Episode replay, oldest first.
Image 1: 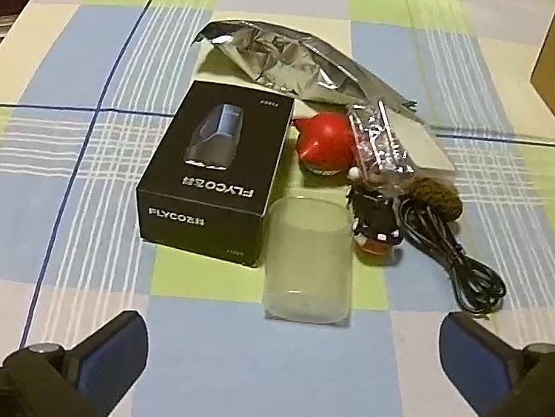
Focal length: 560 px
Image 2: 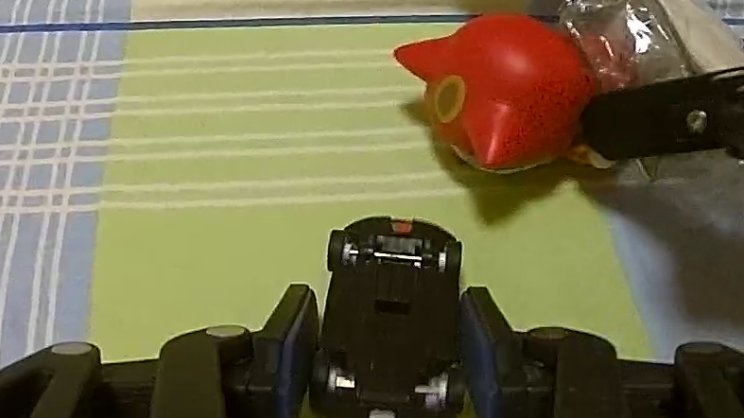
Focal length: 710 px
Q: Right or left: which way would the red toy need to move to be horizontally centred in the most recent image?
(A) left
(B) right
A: A
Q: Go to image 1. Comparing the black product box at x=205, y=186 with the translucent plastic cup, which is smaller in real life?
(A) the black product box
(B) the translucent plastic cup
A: B
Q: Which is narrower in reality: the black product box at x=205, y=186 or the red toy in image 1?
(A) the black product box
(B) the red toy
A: B
